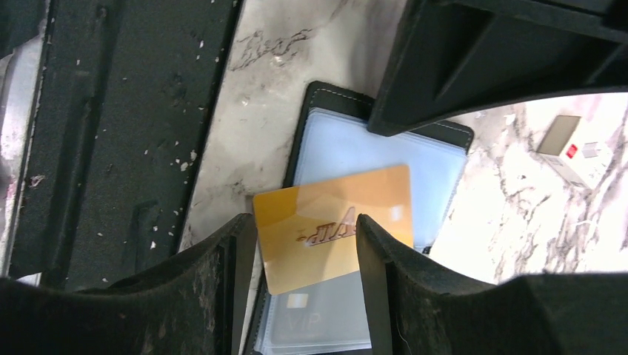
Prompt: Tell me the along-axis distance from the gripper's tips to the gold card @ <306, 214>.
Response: Around 0.008 meters forward.

